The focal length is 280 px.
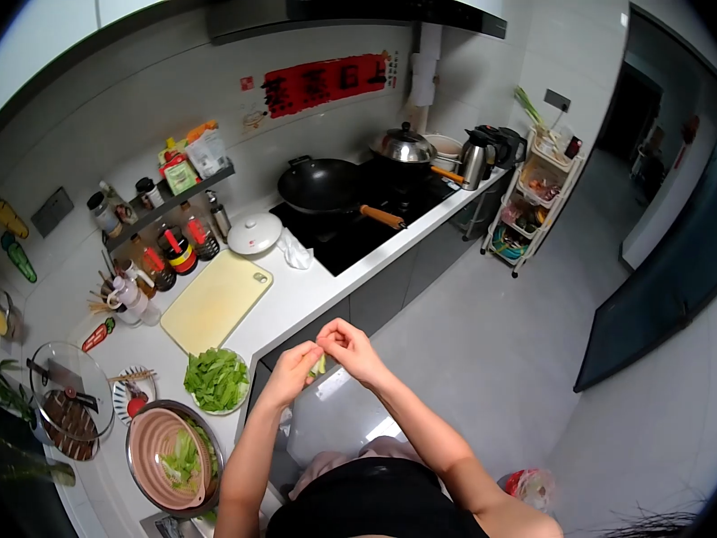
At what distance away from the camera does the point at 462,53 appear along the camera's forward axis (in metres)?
0.99

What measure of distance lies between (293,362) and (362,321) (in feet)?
2.95

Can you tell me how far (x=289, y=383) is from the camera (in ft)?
1.26

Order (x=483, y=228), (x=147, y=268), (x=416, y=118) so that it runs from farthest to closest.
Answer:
(x=483, y=228)
(x=416, y=118)
(x=147, y=268)

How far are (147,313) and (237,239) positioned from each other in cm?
44.0

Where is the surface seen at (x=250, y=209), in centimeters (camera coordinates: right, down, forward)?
(-45.5, -25.2, 108.6)

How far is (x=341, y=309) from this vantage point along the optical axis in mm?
1005

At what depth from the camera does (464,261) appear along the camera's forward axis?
6.208 feet

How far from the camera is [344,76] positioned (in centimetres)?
93.8

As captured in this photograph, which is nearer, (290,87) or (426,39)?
(290,87)

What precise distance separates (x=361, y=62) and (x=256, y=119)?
1.735 feet

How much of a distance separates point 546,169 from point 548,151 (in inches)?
8.67

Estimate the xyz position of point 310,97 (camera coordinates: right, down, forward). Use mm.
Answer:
(-184, -664, 907)

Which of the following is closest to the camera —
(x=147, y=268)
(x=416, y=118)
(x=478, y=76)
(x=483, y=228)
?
(x=147, y=268)

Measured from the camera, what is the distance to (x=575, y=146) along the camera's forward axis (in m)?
1.17

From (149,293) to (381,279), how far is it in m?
0.93

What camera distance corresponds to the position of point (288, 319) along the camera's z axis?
0.80 meters

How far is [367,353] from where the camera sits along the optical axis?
0.41 metres

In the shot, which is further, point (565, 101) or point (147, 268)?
point (565, 101)

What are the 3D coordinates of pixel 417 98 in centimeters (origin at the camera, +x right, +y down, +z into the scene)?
(29.9, -86.0, 118.1)

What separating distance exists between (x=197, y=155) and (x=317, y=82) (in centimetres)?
53.6

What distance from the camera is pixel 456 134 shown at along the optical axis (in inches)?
54.02
